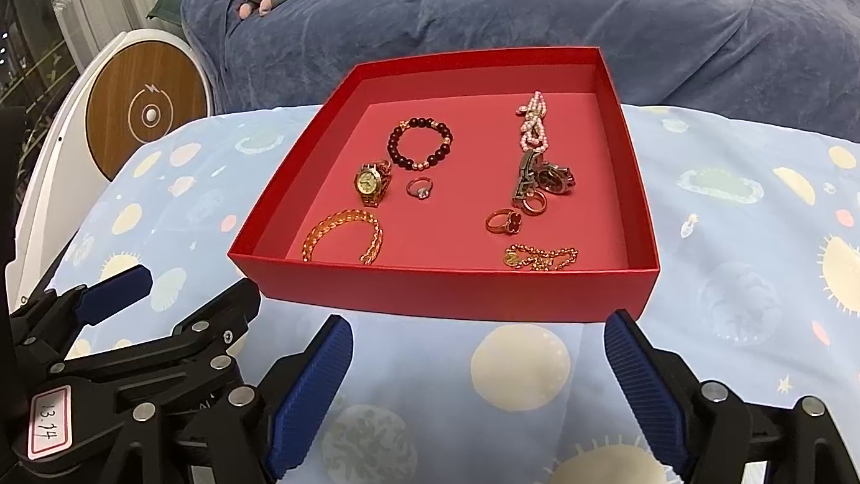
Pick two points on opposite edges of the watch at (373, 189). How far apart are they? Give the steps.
Real size ≈ 3.2 cm
Edges: (373, 163), (373, 206)
Size in the image = 206 − 163 = 43 px
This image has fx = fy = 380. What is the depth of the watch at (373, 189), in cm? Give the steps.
Distance from the camera = focal length × real size ÷ size in the image = 380 × 3.2 ÷ 43 = 28.3 cm
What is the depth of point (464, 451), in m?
0.156
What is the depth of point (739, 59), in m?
0.594
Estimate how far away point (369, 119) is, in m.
0.367
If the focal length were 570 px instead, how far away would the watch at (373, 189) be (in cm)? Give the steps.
Distance from the camera = focal length × real size ÷ size in the image = 570 × 3.2 ÷ 43 = 42.4 cm
